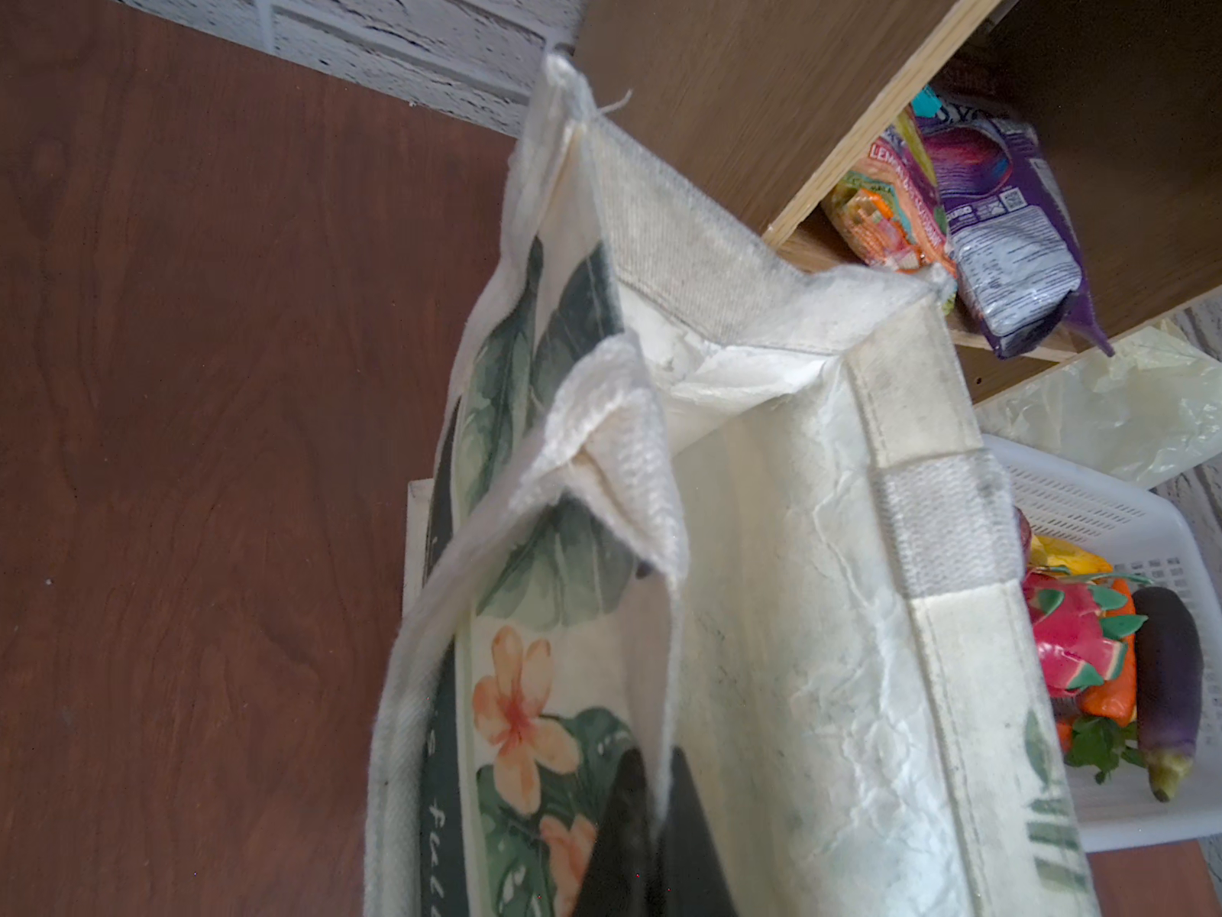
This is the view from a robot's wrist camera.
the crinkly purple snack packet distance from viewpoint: 0.293 m.
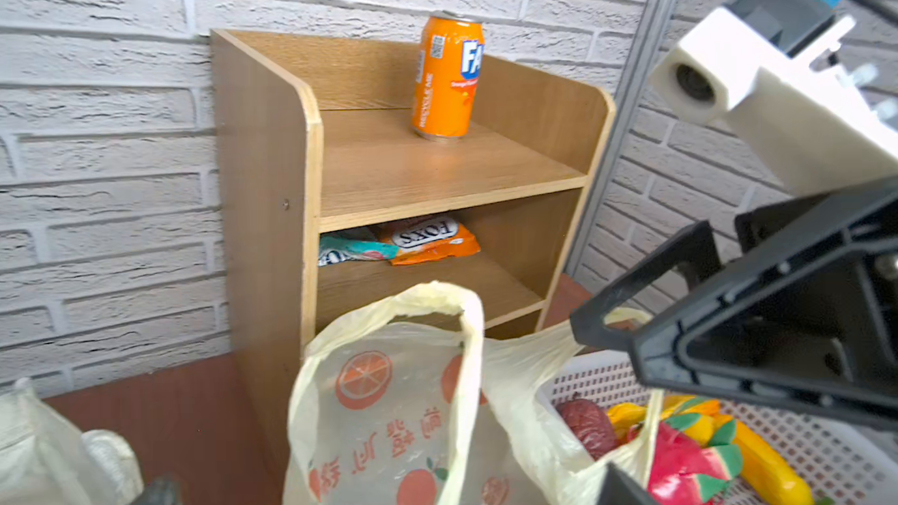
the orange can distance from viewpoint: 0.437 m.
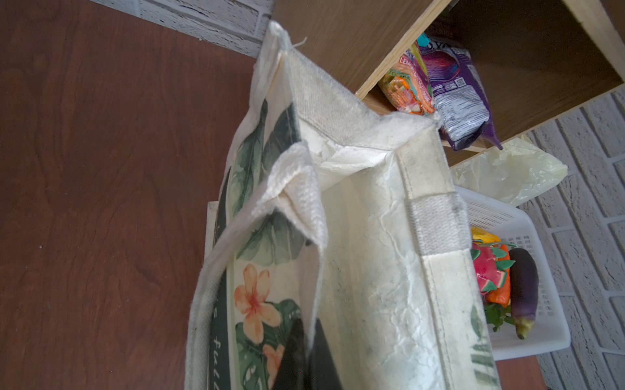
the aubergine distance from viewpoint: 0.469 m.
